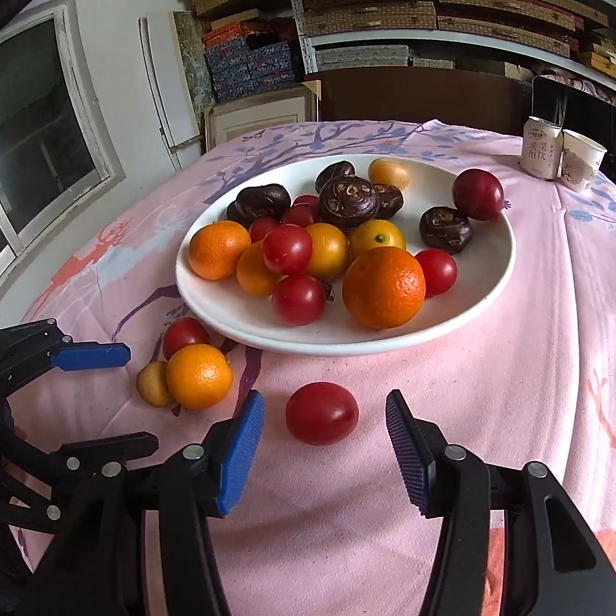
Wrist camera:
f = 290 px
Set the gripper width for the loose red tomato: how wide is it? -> 3.2 centimeters
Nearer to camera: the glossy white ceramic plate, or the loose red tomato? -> the loose red tomato
